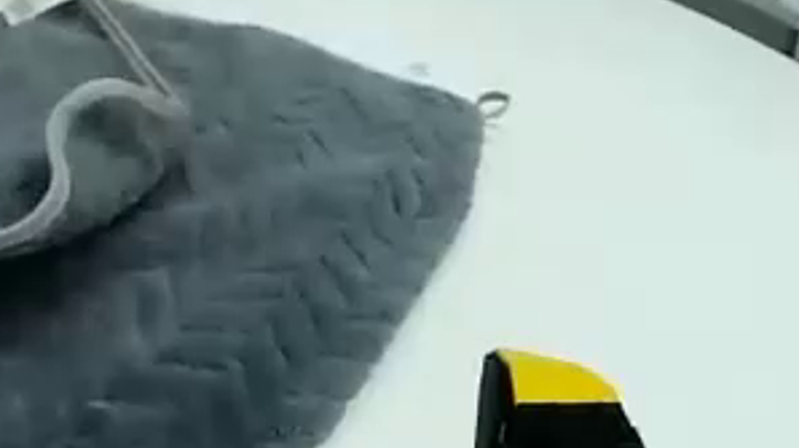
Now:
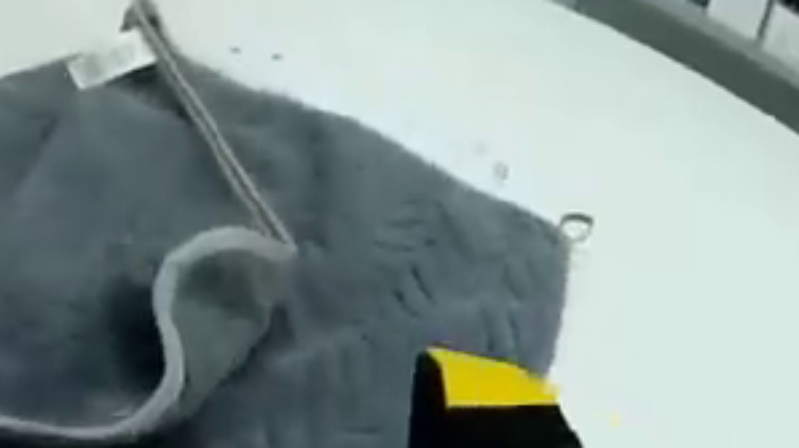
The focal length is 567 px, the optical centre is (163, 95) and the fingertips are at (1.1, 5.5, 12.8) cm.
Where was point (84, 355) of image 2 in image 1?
out of view
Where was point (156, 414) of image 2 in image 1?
[45, 222]
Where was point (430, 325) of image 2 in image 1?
[330, 180]
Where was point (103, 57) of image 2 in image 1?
out of view
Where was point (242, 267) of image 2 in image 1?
[127, 112]
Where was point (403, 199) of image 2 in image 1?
[306, 83]
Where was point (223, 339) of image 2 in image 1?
[112, 174]
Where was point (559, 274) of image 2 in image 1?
[470, 142]
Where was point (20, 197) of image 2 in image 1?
out of view
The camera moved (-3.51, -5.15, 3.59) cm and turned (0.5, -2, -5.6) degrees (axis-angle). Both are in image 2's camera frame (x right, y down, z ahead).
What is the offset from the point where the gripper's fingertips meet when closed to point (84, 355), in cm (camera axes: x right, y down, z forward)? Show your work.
Same point in image 1: out of view, so can't triangulate
Depth by eye ≈ 19.4 cm
Right of the camera ≈ -2.9 cm
Down from the camera ≈ 9.7 cm
Offset = (right, down, depth) - fingertips = (-2.9, 9.7, 19.4) - (1.1, 5.5, 12.8) = (-4.0, 4.2, 6.6) cm
Would the fingertips close on that exact spot? no
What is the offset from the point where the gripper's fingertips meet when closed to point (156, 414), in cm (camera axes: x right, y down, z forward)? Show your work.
Same point in image 1: (45, 222)
Lens distortion: too large to triangulate
Depth by eye ≈ 13.9 cm
Right of the camera ≈ -0.2 cm
Down from the camera ≈ 8.8 cm
Offset = (right, down, depth) - fingertips = (-0.2, 8.8, 13.9) - (1.1, 5.5, 12.8) = (-1.3, 3.3, 1.1) cm
Would the fingertips close on that exact spot? no
